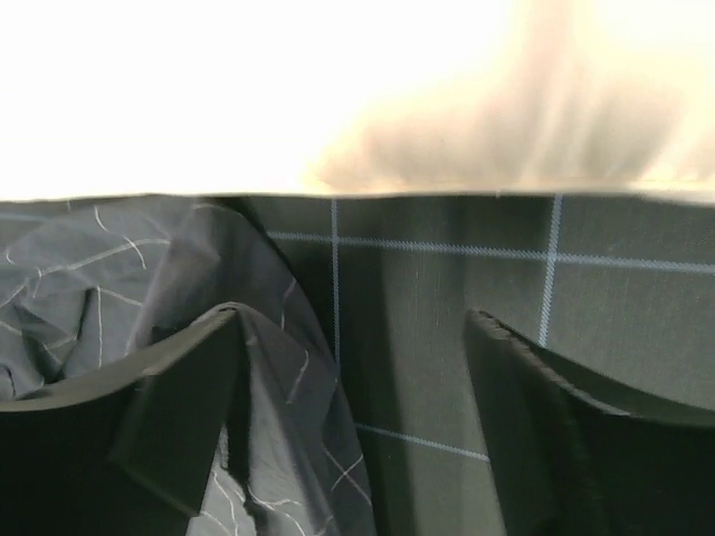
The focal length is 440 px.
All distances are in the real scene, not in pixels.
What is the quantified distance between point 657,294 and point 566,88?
0.090m

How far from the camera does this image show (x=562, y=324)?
19.3 centimetres

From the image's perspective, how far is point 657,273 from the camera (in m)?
0.174

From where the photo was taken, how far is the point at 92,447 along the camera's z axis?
3.06 inches

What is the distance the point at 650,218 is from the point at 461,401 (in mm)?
119

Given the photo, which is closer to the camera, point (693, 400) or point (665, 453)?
point (665, 453)

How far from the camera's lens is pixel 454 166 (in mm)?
189

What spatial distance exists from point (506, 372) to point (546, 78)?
0.118m

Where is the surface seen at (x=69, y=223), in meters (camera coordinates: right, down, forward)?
(-0.192, -0.029, 0.287)

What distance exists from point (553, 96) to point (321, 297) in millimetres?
147

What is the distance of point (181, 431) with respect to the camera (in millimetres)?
107

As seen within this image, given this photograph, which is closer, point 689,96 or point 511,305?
point 689,96

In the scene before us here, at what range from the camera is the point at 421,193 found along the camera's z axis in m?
0.205

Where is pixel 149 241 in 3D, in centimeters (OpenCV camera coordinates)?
(-13.0, -1.6, 27.0)

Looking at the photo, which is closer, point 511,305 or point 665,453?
point 665,453

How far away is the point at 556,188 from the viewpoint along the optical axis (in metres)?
0.180

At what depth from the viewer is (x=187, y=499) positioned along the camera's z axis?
0.108 m
